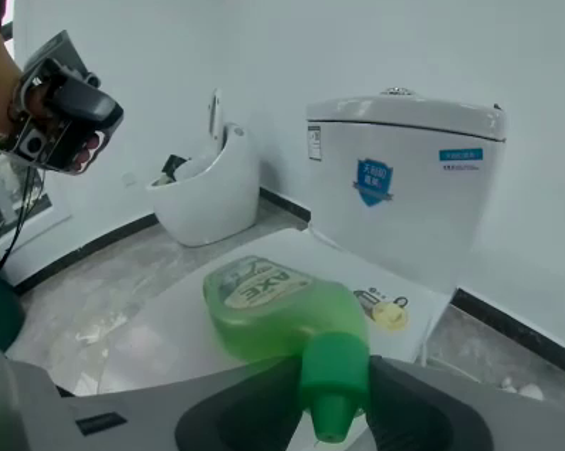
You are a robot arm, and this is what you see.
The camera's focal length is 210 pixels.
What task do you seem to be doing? I seem to be handling a bottle of cleaning liquid over a toilet, perhaps to clean it.
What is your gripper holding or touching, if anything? My gripper is holding a bottle by its cap end.
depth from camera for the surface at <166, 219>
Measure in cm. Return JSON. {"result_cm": 132.3}
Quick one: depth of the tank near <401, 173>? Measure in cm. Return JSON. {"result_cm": 28.1}
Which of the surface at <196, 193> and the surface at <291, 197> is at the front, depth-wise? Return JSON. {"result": "surface at <196, 193>"}
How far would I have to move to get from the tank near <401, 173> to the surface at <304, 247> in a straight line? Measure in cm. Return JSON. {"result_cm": 21.9}
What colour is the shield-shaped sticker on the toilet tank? Blue with white writing
